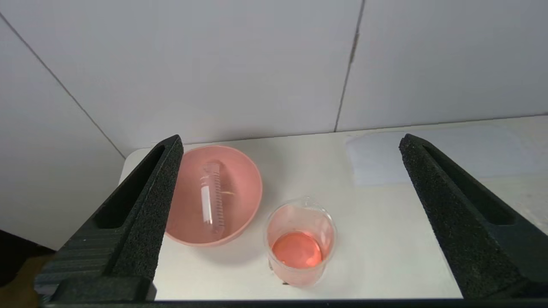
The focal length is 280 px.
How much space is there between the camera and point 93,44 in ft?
1.083

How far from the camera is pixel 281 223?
1.368 ft

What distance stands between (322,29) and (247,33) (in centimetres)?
9.4

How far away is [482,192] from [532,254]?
0.072 feet

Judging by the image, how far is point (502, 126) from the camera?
50.1cm

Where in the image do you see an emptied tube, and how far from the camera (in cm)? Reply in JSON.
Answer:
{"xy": [212, 197], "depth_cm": 40.1}

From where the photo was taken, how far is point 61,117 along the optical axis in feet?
1.376

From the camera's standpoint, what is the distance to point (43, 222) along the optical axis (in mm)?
708

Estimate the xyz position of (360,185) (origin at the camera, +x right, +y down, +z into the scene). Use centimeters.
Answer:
(14.6, 5.4, 45.0)

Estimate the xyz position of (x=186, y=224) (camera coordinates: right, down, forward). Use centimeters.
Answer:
(-12.5, 10.8, 40.8)

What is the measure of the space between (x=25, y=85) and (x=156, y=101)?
0.533 ft

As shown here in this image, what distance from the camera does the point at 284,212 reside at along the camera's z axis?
425 millimetres

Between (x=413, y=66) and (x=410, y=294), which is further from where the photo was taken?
(x=413, y=66)

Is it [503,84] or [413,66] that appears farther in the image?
[503,84]

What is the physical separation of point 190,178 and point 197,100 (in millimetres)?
121

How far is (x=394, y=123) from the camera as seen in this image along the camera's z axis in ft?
1.674

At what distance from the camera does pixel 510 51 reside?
39.3cm

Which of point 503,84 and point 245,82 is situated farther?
point 503,84
